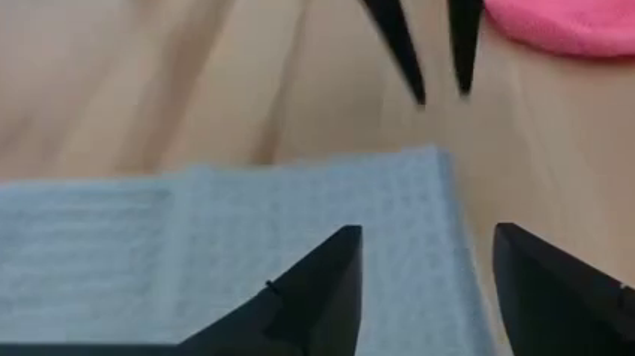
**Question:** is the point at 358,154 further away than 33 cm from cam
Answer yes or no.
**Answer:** no

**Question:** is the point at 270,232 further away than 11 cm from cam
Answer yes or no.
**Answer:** yes

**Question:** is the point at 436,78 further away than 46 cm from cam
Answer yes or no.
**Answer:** no

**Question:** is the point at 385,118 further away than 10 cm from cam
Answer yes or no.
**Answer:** yes

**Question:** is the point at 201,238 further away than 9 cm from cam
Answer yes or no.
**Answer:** yes

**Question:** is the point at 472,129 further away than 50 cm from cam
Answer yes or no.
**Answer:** no

